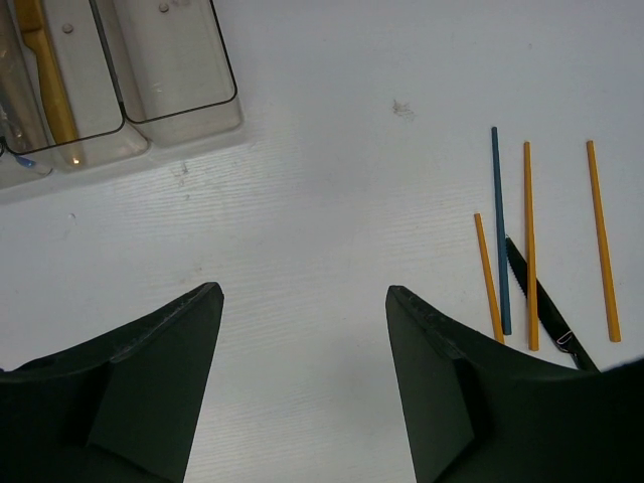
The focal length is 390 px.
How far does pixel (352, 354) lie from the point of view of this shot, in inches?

Around 13.1in.

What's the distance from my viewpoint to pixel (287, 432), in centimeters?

Around 32.6cm.

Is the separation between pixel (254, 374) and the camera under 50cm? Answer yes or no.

Yes.

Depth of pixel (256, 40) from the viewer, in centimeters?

Around 33.3cm.

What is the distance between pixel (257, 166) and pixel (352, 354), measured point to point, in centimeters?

Around 17.8cm.

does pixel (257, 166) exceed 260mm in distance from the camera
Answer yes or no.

Yes.

